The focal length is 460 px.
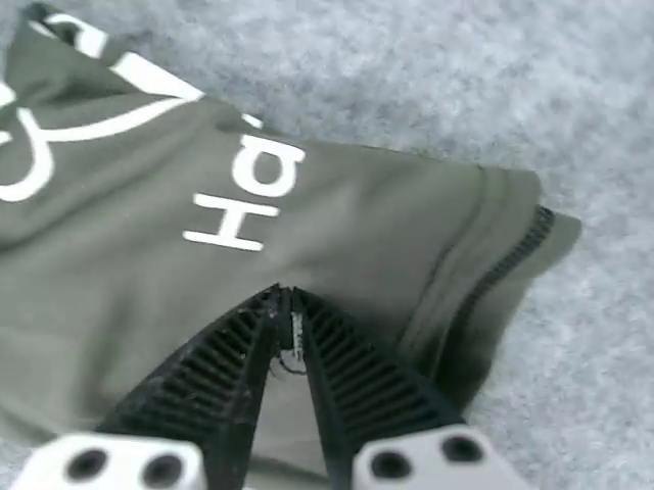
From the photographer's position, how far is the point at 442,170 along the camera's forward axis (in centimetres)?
13.9

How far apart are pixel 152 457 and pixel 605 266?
0.152 metres

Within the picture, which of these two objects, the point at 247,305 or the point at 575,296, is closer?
the point at 247,305

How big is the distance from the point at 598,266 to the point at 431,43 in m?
0.095

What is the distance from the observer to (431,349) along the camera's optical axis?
0.166 metres

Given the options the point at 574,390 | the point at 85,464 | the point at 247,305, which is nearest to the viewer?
the point at 85,464

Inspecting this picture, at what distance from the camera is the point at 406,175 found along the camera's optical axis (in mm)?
139

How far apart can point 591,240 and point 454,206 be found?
0.167 ft

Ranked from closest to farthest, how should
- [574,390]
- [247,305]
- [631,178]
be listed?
[247,305] → [631,178] → [574,390]

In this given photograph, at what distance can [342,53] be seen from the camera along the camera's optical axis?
13.1cm

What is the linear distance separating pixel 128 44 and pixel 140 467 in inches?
4.35

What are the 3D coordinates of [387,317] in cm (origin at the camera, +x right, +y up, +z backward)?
(2.3, -2.7, -16.0)

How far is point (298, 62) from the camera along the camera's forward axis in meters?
0.133

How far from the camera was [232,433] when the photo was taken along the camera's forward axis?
86 millimetres

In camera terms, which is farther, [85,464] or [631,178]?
[631,178]

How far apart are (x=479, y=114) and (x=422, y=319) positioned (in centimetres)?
6.9

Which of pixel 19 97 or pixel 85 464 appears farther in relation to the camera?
pixel 19 97

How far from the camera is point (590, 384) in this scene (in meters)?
0.184

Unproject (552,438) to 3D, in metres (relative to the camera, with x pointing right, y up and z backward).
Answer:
(0.098, -0.085, -0.198)

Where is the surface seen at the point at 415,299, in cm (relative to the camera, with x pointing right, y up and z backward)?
(3.2, -2.1, -15.6)

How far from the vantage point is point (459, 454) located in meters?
0.079

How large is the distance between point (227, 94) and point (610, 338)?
6.34 inches

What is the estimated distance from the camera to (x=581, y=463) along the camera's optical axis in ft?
0.673
